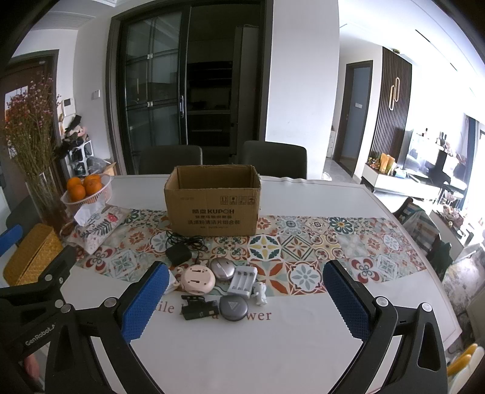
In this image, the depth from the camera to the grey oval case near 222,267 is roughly 15.2 inches.
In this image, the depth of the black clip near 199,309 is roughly 12.0 inches.
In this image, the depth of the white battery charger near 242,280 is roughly 15.0 inches.
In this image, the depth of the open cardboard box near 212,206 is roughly 17.2 inches.
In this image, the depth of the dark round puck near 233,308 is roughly 12.3 inches.
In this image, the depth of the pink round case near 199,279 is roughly 13.9 inches.
